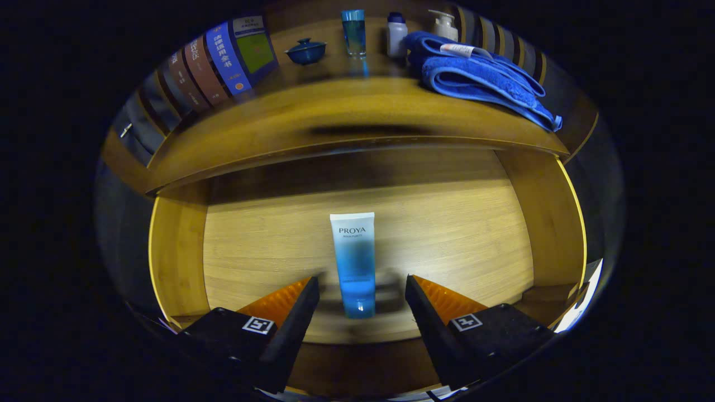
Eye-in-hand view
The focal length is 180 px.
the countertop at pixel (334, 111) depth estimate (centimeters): 11.2
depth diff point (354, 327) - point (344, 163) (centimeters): -6.7
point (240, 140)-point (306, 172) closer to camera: point (240, 140)
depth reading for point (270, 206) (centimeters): 21.7
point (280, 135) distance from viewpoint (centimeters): 10.6
